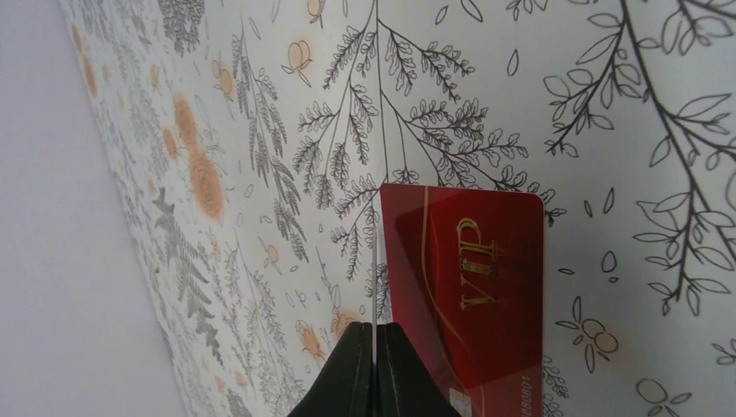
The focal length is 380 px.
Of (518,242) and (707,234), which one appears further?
(518,242)

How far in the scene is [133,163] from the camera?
0.34 metres

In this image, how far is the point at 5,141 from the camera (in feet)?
1.20

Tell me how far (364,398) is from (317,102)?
105 mm

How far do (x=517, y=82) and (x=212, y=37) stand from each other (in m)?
0.16

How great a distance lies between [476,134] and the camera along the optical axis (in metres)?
0.10

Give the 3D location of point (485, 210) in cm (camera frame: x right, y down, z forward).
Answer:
(3.1, 0.1, 10.1)

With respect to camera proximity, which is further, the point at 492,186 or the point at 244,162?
the point at 244,162

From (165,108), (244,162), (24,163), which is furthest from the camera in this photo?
(24,163)

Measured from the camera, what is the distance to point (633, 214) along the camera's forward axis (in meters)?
0.08

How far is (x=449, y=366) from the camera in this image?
0.410ft

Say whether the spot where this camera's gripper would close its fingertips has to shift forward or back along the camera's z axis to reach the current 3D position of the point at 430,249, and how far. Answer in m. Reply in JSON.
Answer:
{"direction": "forward", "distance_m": 0.023}

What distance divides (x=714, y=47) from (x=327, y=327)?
0.16m

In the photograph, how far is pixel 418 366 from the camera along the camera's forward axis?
0.07 meters

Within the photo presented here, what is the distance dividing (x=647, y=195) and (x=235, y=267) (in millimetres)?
215

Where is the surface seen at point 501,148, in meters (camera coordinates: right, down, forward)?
(0.033, -0.015, 0.094)

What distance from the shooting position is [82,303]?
1.322 feet

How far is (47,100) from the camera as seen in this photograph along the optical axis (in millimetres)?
389

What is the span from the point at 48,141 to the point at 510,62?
0.48 metres

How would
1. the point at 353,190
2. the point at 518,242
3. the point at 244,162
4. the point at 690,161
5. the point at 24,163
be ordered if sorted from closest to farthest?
the point at 690,161, the point at 518,242, the point at 353,190, the point at 244,162, the point at 24,163

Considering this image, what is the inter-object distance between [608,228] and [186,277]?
319 mm

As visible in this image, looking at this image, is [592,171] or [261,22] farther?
[261,22]

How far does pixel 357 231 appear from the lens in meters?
0.14

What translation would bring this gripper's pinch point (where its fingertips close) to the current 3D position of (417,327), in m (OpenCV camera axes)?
(0.015, 0.008, 0.036)

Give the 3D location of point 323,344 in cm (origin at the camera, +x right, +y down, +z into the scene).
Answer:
(-2.2, 6.6, 18.1)

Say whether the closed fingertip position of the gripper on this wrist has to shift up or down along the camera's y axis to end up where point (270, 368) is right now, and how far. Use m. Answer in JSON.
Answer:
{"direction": "down", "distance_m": 0.067}

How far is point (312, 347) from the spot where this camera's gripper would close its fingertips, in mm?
105
